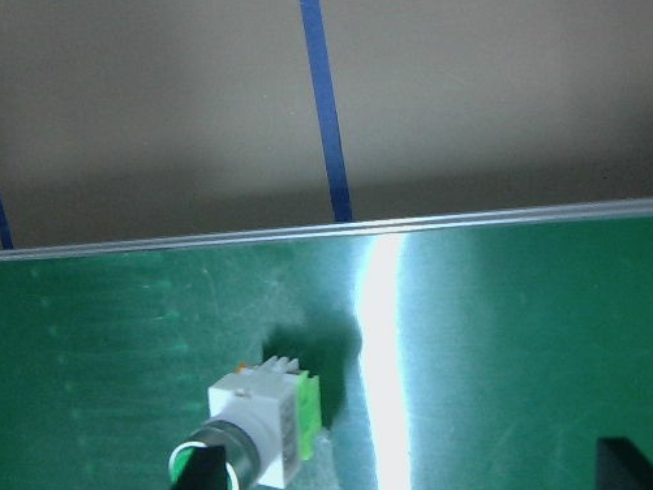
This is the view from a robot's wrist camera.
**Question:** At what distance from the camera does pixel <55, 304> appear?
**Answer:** 0.304 m

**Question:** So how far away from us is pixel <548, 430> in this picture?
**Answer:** 0.221 m

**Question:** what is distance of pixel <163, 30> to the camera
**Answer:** 0.318 m

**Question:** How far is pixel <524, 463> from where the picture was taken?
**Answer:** 0.228 m

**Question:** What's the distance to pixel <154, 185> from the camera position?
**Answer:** 0.344 m

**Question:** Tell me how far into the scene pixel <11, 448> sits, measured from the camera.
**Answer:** 0.343 m

